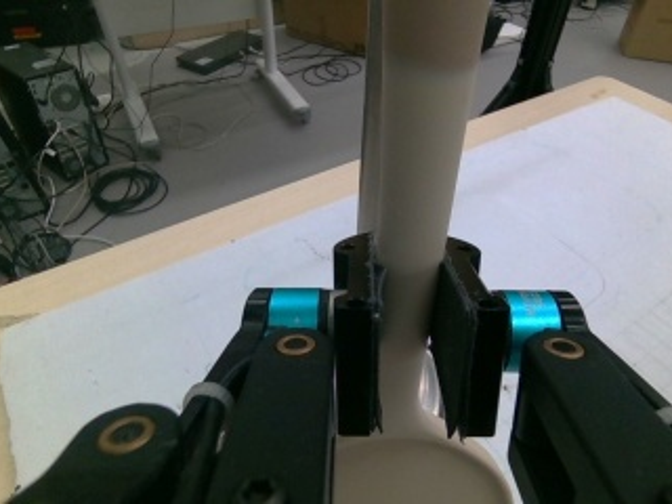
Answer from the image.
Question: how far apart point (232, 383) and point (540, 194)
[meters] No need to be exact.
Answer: 0.49

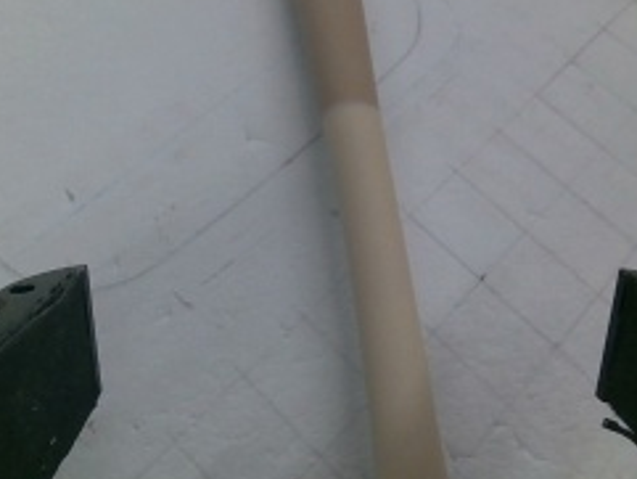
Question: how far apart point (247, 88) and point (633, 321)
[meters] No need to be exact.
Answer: 0.11

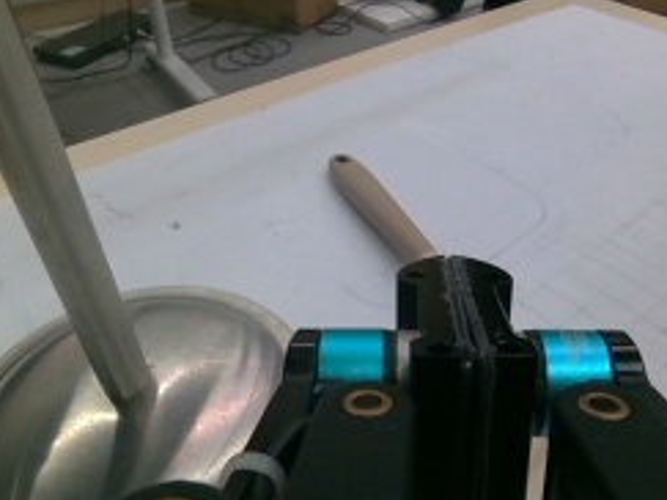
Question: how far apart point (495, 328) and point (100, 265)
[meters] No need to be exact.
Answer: 0.16

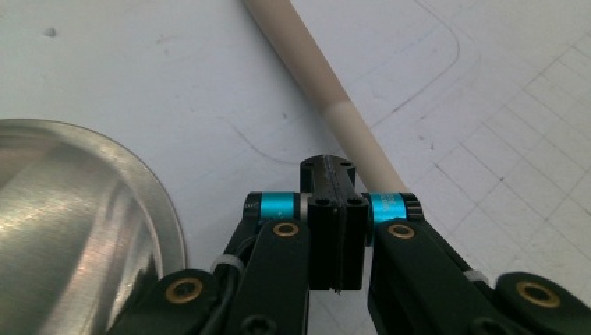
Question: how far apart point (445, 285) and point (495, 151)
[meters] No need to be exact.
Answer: 0.12

